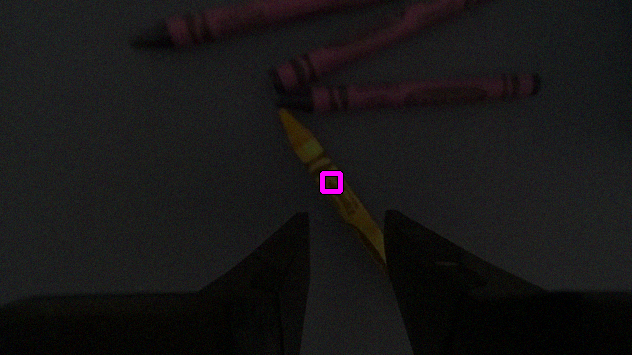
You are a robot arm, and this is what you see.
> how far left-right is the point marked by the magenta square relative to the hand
0.5 centimeters to the left
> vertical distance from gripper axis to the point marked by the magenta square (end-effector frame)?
1.5 centimeters up
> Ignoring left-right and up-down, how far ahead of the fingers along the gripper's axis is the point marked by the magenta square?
Approximately 0.7 centimeters
